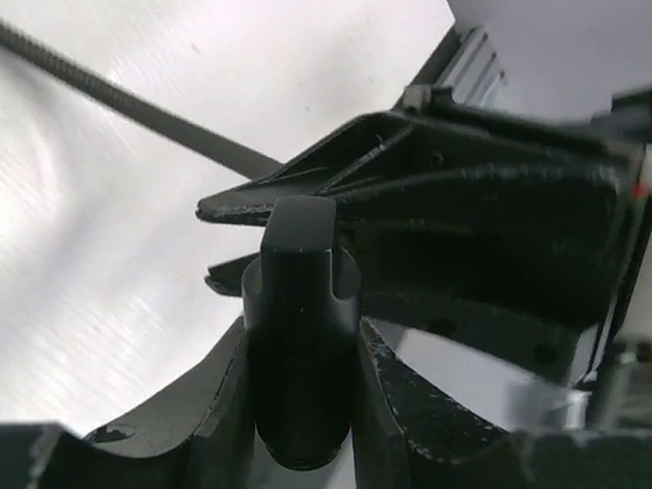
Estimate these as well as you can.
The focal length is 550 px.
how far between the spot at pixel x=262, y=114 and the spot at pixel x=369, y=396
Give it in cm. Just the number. 38
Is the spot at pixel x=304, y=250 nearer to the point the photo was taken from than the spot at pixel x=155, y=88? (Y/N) Y.
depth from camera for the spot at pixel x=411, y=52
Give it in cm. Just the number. 61
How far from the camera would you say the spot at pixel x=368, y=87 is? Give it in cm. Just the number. 55
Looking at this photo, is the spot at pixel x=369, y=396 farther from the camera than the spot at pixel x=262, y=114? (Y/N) N.
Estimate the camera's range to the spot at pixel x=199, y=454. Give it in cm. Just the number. 6
